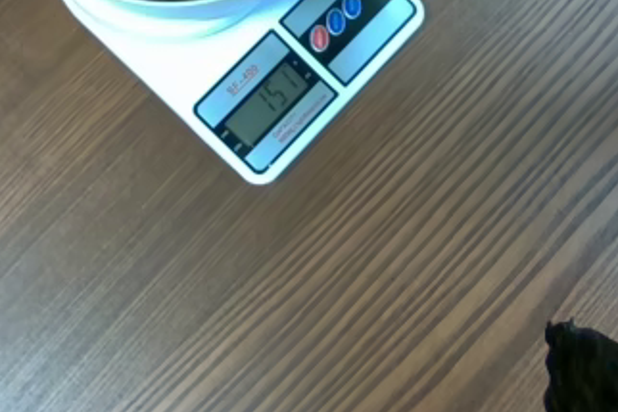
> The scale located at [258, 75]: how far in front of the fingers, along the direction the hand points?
~268 mm
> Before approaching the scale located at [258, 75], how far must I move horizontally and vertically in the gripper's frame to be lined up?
7 mm to the left; 57 mm down
